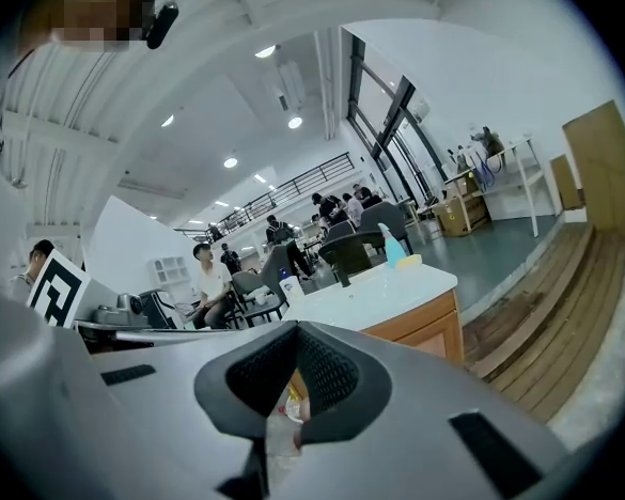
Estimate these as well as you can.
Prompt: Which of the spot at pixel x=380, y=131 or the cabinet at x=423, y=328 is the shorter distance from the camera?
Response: The cabinet at x=423, y=328.

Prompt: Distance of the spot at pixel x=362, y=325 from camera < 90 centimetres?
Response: Yes.

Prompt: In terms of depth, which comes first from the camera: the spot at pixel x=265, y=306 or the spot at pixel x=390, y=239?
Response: The spot at pixel x=390, y=239.

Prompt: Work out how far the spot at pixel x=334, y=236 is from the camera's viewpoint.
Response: 198 centimetres.

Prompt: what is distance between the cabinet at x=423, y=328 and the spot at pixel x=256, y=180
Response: 714 centimetres.

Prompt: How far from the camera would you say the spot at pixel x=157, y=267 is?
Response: 278 centimetres.

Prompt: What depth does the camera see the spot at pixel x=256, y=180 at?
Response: 622 centimetres.

